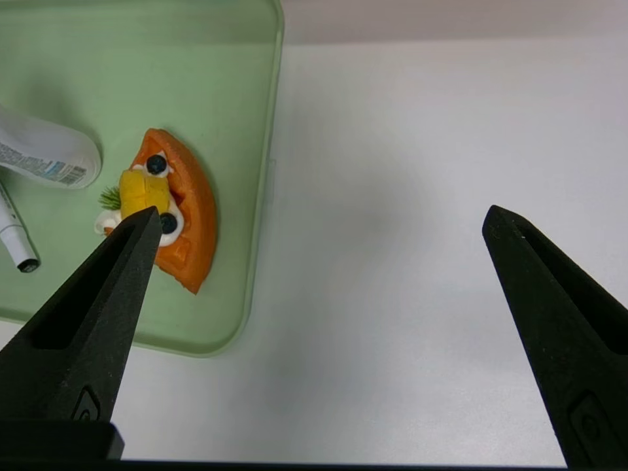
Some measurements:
Q: Please tell me whether the spot at (512, 409) or the spot at (27, 201) is farther from the camera.
A: The spot at (27, 201)
Q: Measured from the camera, is the spot at (149, 347) farther than the spot at (565, 342)?
A: Yes
Q: How distant is the spot at (556, 404) from the spot at (512, 409)? A rough figure will do.
A: 0.20 meters
Q: How far does the camera sit from the spot at (411, 104)? A rough figure will do.
A: 0.29 meters
Q: Tell me: the spot at (556, 404) or the spot at (596, 160), which is nearer the camera?
A: The spot at (556, 404)
Q: Tell me how far it is between the spot at (27, 201) and the spot at (565, 342). A rough figure will do.
A: 0.38 meters
Q: dist the spot at (596, 160) to the spot at (149, 347)? A rough figure will do.
A: 0.31 meters
